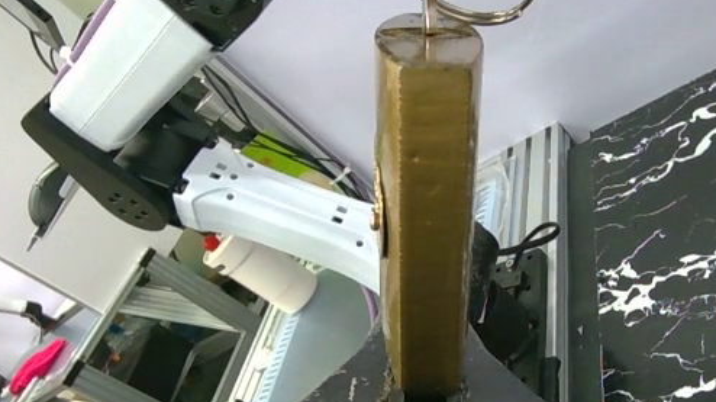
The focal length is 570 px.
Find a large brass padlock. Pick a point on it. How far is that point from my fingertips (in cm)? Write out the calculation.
Where the fingertips would meet: at (425, 305), depth: about 14.9 cm
Large brass padlock: at (428, 73), depth: about 6.7 cm
Ahead = object depth - fingertip depth = 6.7 - 14.9 = -8.2 cm
Right of the fingertips: about 0.1 cm
Down from the fingertips: about -3.8 cm
Straight-line distance = sqrt(ahead^2 + right^2 + down^2) = sqrt((-8.2)^2 + 0.1^2 + (-3.8)^2) = 9.0 cm
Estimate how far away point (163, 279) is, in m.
2.25
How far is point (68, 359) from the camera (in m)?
1.99
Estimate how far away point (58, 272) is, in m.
1.97
